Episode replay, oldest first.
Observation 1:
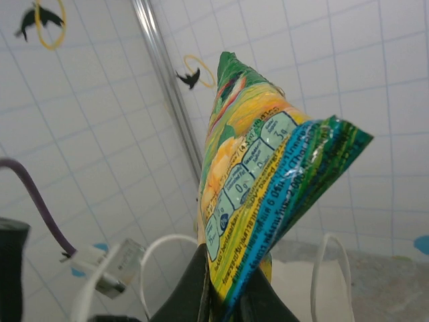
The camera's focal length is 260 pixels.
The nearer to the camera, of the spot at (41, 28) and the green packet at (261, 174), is the green packet at (261, 174).
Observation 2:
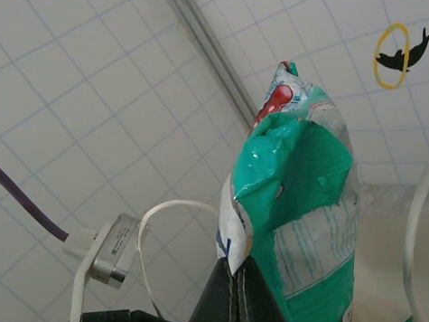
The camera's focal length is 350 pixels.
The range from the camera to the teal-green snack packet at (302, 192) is 107 mm.
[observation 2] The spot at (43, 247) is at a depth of 541 mm.
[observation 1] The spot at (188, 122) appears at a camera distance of 749 mm.
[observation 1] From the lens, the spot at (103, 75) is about 586 mm away.
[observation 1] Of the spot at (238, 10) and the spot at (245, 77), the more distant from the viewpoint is the spot at (238, 10).
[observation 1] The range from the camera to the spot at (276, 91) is 88 mm.
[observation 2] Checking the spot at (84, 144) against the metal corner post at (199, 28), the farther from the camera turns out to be the metal corner post at (199, 28).
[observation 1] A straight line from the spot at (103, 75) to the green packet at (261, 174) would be 618 mm long.
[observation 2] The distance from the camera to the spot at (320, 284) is 116 mm.
